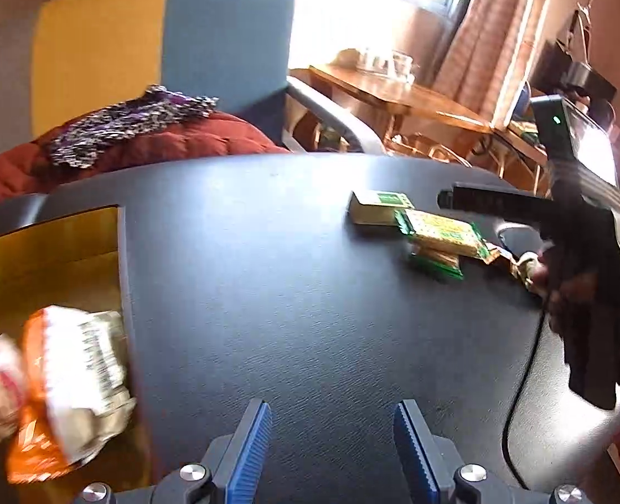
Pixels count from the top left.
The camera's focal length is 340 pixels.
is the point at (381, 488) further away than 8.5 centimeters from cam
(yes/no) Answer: Yes
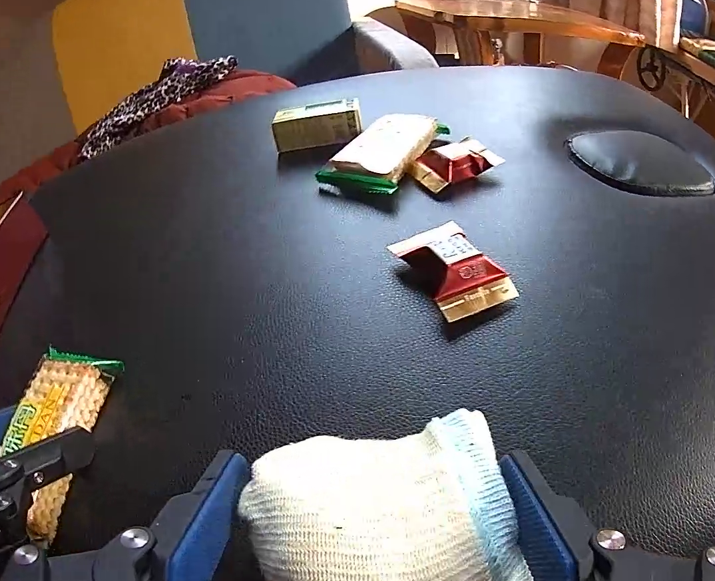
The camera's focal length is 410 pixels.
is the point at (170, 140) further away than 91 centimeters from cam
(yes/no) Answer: No
